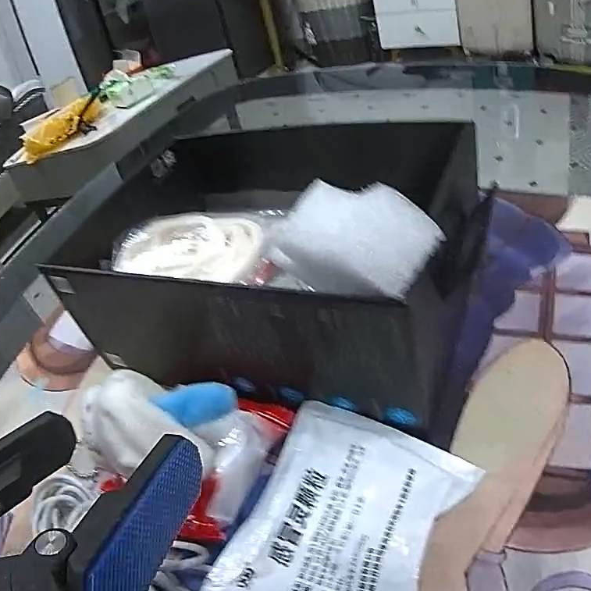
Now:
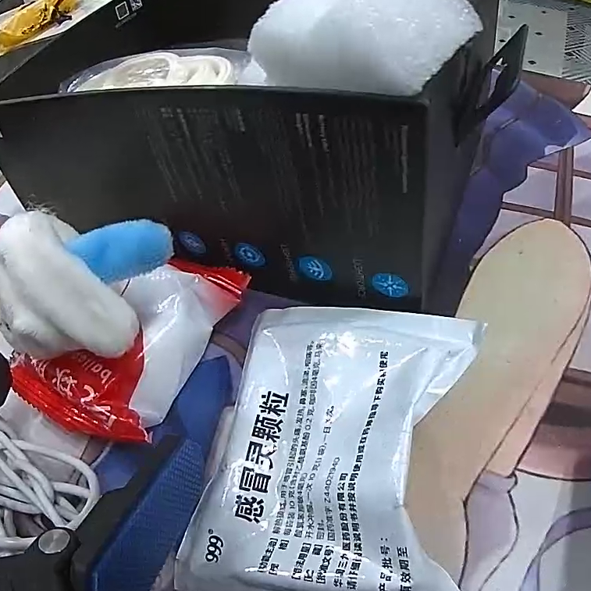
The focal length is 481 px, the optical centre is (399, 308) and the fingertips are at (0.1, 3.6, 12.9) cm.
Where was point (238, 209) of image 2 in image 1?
[283, 367]
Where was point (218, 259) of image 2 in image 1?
[266, 397]
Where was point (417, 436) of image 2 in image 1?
[432, 534]
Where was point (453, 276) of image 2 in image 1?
[453, 399]
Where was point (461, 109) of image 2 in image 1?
[446, 273]
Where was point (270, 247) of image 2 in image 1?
[308, 390]
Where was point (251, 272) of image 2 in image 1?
[293, 407]
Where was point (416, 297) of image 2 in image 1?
[422, 426]
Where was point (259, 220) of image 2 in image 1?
[300, 375]
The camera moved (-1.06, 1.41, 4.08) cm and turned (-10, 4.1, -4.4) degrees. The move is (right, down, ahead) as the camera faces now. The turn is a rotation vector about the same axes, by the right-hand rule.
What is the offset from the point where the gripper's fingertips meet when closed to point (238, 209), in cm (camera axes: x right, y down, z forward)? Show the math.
Match in image 1: (283, 367)
Lens distortion: too large to triangulate
Depth ~ 12.0 cm
Right of the camera ~ -4.2 cm
Down from the camera ~ -2.6 cm
From the fingertips = (right, down, depth) - fingertips = (-4.2, -2.6, 12.0) - (0.1, 3.6, 12.9) = (-4.3, -6.2, -0.9) cm
Between the fingers? no
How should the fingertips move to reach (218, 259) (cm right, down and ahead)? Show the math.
Match in image 1: (266, 397)
Lens distortion: too large to triangulate
Depth ~ 14.2 cm
Right of the camera ~ -5.6 cm
Down from the camera ~ -1.5 cm
From the fingertips = (right, down, depth) - fingertips = (-5.6, -1.5, 14.2) - (0.1, 3.6, 12.9) = (-5.7, -5.1, 1.3) cm
Between the fingers? no
